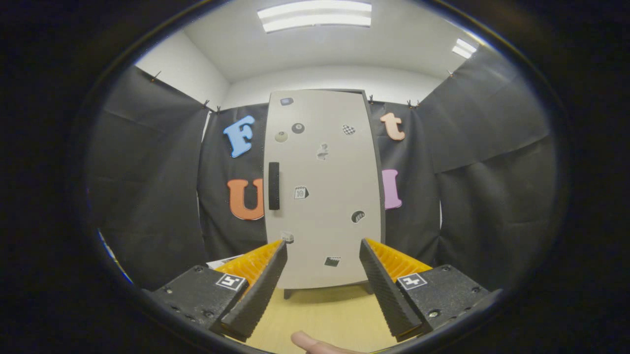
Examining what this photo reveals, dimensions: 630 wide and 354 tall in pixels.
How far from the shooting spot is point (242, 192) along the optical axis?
96.9 cm

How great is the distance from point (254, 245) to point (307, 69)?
2374 millimetres

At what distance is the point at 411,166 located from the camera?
1.03 m

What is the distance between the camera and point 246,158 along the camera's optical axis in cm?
100.0

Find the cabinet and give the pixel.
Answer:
(322, 196)

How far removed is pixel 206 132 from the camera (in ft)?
3.29

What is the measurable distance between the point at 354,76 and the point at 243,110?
145.5 cm

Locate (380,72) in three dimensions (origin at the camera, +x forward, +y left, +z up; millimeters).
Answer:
(1553, -840, 1687)

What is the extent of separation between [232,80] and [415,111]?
2517mm

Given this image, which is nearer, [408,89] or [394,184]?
[394,184]

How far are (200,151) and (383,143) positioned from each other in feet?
4.63

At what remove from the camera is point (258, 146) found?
39.59 inches

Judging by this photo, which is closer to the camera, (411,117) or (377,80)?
(411,117)

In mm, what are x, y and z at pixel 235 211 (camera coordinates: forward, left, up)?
(945, 574, -252)

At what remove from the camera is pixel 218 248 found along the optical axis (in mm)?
874

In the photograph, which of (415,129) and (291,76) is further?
(291,76)

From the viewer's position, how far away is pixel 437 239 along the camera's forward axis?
88.6cm

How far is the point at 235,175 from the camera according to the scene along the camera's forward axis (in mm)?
987
